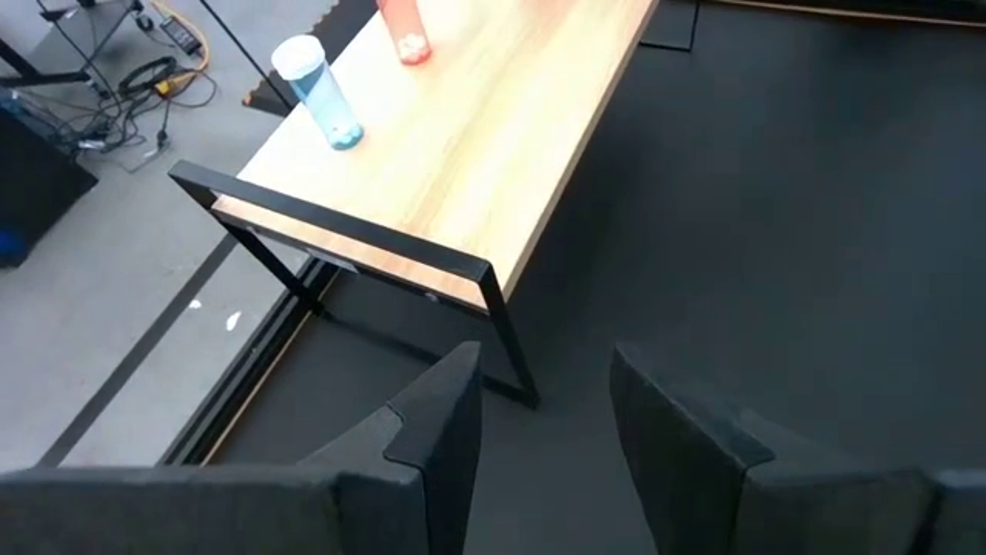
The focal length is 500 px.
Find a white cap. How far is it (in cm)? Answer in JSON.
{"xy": [299, 54], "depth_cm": 26.2}
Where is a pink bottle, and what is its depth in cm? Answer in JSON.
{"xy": [409, 33], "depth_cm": 31.9}
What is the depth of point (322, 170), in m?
0.302
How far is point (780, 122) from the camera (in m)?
0.439
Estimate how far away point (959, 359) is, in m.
0.318
